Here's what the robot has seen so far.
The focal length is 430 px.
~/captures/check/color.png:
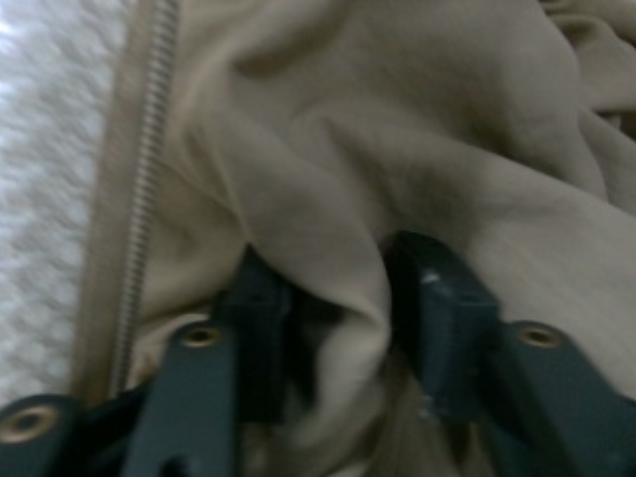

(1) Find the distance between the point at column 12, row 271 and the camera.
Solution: 6.1cm
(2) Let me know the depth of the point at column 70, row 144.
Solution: 6.1cm
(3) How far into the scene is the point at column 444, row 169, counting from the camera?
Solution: 9.3cm
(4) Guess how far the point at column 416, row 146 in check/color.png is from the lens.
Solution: 9.1cm
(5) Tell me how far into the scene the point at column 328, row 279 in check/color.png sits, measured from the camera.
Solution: 8.2cm
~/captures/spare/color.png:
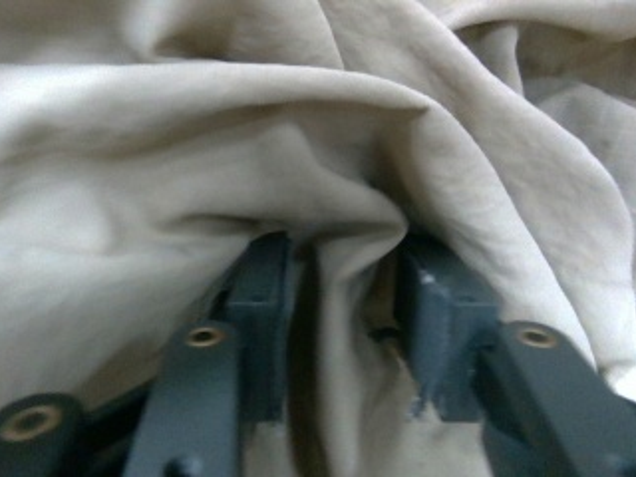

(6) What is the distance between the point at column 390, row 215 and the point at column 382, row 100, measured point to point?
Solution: 2.5cm
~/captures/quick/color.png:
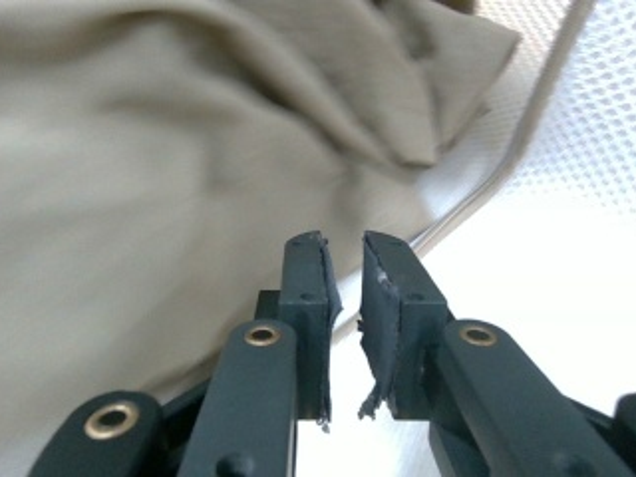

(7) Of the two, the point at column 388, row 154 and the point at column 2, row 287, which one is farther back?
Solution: the point at column 388, row 154
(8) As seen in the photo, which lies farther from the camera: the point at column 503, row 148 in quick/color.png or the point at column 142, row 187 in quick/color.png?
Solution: the point at column 503, row 148 in quick/color.png
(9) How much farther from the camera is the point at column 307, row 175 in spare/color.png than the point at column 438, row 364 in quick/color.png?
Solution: 2.5cm
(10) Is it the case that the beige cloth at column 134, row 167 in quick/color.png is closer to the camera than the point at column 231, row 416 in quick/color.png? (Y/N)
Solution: N
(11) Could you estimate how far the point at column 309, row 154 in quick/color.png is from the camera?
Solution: 14.5cm
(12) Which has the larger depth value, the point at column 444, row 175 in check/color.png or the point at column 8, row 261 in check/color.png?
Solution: the point at column 444, row 175 in check/color.png
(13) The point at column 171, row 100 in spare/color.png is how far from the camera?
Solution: 7.8cm
